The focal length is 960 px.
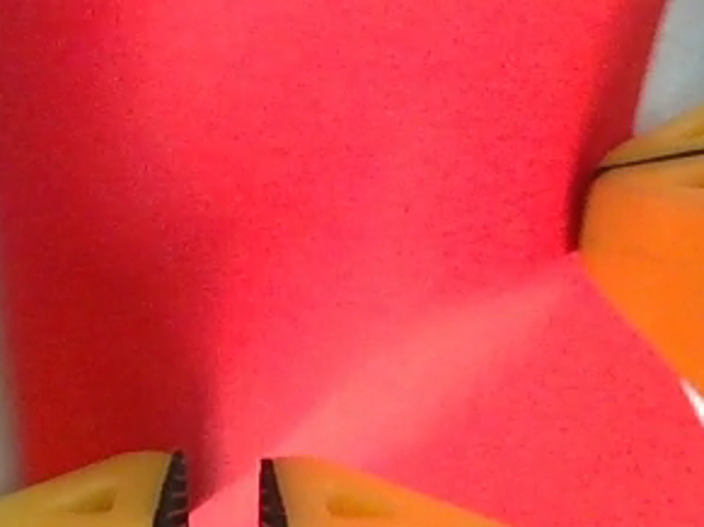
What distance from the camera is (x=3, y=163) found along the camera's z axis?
7.3 cm

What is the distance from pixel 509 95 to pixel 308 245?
34 millimetres

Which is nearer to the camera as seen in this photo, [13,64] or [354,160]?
[13,64]

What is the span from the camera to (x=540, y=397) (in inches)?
5.69

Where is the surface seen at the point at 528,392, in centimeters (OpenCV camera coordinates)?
(2.4, 1.8, 14.2)

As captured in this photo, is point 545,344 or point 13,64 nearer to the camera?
point 13,64

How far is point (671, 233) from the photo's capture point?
12.1 centimetres

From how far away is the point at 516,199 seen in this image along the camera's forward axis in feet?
0.41

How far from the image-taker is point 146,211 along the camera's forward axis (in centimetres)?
8.4

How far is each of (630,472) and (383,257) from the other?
0.07 meters

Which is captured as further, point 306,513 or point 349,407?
point 349,407

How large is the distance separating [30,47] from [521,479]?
0.328ft

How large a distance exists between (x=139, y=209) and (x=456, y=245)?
1.88 inches

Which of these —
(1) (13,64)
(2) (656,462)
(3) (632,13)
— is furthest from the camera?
(2) (656,462)

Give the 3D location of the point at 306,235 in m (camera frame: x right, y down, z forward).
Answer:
(-0.005, -0.003, 0.100)

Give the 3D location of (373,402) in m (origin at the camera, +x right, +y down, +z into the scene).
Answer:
(0.002, 0.016, 0.117)

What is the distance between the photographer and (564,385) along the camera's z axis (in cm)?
14.8

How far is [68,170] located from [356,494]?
0.04m

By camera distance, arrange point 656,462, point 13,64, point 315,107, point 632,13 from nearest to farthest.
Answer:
point 13,64 → point 315,107 → point 632,13 → point 656,462

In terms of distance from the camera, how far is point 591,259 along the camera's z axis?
13.6 cm

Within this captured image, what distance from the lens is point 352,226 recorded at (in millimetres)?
105

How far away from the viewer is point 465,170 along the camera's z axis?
116mm
